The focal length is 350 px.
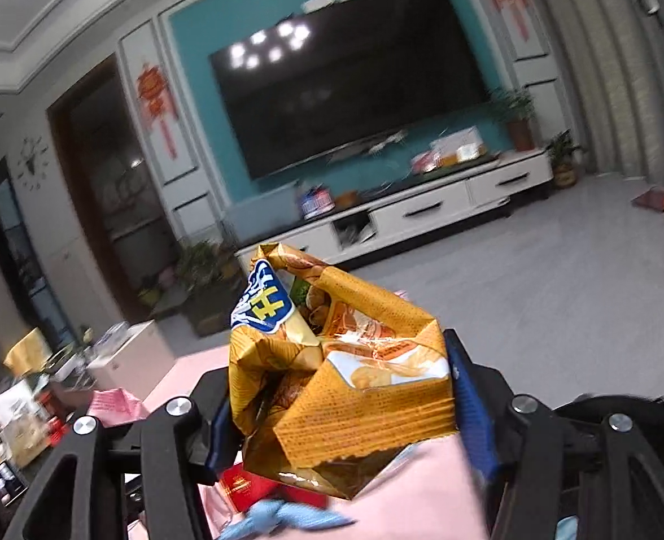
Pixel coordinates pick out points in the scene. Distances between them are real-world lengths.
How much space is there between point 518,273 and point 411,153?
107.8 centimetres

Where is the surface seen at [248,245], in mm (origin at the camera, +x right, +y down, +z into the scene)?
(-513, -144, 2097)

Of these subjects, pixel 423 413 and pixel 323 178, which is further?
pixel 323 178

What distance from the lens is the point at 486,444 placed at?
66 mm

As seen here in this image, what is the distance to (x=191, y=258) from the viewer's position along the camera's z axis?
222.1 cm

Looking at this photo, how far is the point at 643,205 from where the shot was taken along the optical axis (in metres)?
1.253

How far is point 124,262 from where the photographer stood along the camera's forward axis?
9.387 ft

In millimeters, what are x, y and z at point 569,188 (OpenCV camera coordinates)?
(1606, -537, 1907)

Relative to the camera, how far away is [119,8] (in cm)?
166.5

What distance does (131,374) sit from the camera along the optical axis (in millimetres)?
649

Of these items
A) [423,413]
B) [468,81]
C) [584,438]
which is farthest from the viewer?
[468,81]

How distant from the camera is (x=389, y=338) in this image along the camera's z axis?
10.2 cm

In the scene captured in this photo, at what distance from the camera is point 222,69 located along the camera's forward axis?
1.849 meters

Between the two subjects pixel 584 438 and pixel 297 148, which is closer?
pixel 584 438

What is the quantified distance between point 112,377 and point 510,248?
5.465 feet

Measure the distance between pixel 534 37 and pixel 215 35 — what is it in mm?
2180

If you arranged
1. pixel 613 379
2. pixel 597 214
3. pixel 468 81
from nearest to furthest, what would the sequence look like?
1. pixel 613 379
2. pixel 597 214
3. pixel 468 81

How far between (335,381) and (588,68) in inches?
100.26

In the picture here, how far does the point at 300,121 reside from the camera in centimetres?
195.9

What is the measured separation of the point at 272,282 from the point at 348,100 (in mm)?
2071

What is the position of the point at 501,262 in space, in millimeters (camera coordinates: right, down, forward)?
(774, -28, 1465)

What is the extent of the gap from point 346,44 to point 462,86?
771mm

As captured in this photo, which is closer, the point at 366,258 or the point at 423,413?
the point at 423,413
